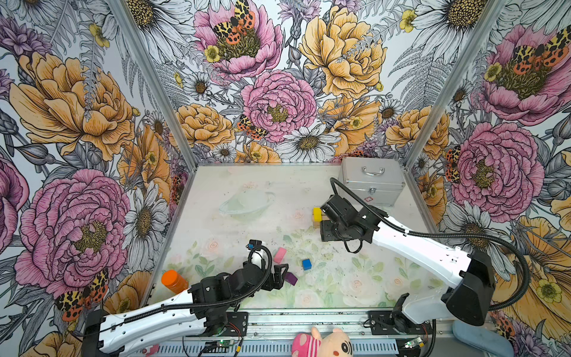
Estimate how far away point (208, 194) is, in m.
1.11
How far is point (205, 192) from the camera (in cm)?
111.9
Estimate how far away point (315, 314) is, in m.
0.79
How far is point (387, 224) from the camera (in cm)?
50.9
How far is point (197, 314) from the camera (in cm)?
52.7
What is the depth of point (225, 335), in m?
0.74
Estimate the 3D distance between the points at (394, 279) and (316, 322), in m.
0.34
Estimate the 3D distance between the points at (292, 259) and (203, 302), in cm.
41.9
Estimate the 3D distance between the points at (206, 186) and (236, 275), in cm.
69.1
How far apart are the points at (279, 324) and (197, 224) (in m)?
0.54
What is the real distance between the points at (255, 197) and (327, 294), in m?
0.54
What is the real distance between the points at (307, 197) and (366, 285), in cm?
46.2
